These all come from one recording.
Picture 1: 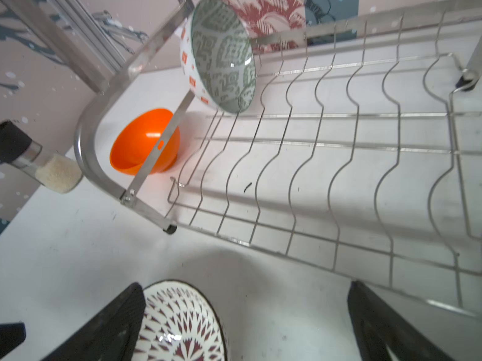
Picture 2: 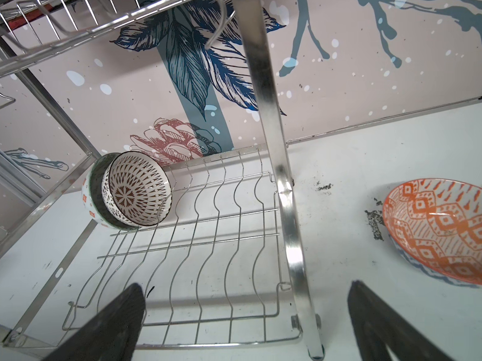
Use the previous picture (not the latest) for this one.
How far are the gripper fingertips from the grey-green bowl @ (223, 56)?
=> 284 mm
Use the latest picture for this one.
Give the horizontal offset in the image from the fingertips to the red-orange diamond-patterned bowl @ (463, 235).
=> right 248 mm
